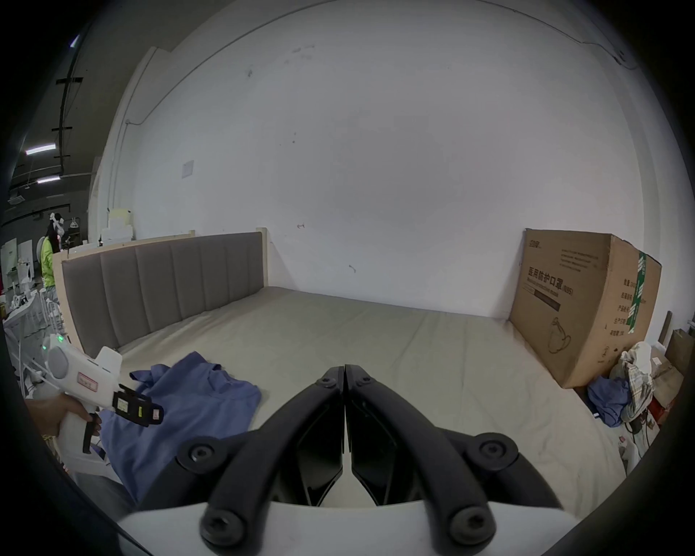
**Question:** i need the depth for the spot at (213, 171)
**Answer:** 131.1 centimetres

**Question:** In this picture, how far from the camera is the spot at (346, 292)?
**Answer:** 117.8 centimetres

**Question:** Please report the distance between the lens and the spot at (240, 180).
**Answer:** 124.6 centimetres

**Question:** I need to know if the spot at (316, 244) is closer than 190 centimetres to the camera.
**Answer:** yes

